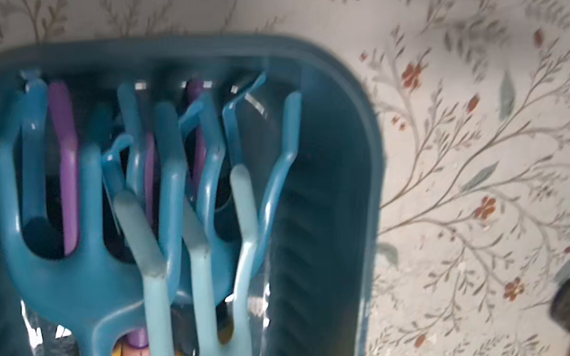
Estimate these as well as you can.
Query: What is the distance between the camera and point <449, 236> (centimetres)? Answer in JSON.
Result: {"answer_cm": 28.9}
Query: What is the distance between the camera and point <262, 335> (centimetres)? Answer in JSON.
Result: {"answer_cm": 24.3}
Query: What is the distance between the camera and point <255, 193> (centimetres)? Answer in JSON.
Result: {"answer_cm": 19.6}
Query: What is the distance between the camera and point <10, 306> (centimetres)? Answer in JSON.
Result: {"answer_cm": 16.7}
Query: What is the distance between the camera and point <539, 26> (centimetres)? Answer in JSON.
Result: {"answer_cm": 27.5}
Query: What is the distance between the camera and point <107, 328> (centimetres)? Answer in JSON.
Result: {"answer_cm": 14.8}
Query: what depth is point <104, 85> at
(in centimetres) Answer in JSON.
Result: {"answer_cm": 15.3}
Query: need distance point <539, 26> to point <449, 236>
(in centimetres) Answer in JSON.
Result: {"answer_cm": 12.0}
